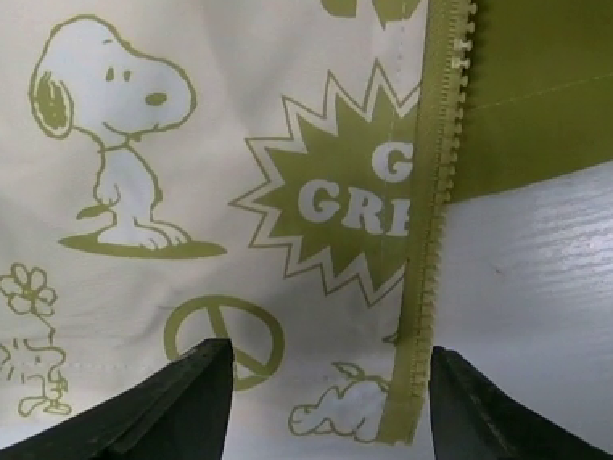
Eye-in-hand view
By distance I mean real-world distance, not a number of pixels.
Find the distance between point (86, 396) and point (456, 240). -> 10.6 centimeters.
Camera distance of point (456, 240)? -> 15.1 centimeters.
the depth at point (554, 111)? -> 14.0 centimeters.
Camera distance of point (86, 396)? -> 17.0 centimeters.
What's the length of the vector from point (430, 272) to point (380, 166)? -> 3.0 centimeters.
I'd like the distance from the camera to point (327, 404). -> 16.8 centimeters.
